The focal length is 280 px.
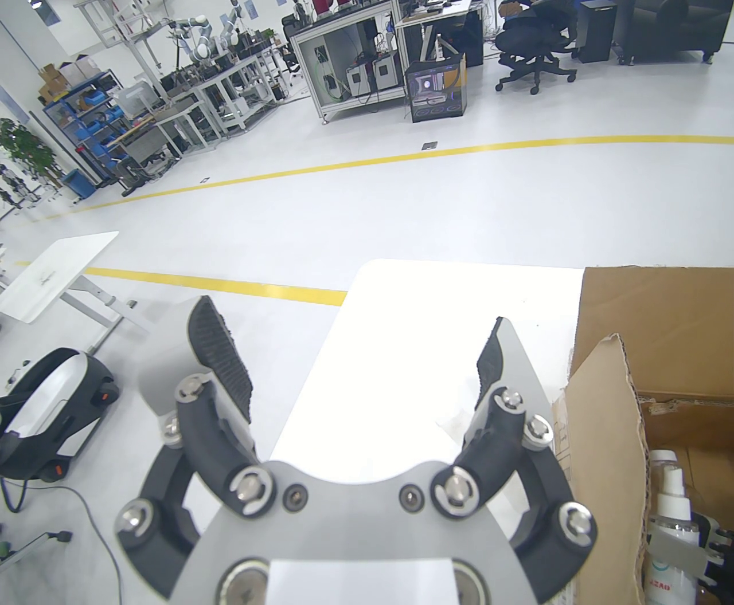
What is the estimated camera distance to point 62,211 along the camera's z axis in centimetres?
487.9

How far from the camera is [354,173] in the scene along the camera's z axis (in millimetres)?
2242

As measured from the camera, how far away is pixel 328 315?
1433mm

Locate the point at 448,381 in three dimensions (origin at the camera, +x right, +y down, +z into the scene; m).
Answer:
(0.155, 0.130, 0.462)

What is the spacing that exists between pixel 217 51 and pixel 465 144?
4.05 m

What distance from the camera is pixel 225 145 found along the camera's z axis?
3851mm

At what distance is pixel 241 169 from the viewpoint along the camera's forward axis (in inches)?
120.78

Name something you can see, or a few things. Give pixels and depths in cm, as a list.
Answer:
- box (630, 326): 23.2 cm

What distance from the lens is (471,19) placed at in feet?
9.11

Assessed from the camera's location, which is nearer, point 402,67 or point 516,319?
point 516,319

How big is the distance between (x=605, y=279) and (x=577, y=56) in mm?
3838

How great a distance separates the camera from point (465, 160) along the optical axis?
191.4cm

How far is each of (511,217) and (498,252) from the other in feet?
0.91

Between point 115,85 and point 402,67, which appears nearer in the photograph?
point 402,67

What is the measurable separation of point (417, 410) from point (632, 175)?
6.397ft

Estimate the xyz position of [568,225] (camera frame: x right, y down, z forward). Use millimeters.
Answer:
(1065, -402, 1335)

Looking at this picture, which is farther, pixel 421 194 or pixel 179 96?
pixel 179 96

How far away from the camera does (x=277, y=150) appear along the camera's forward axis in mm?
3097
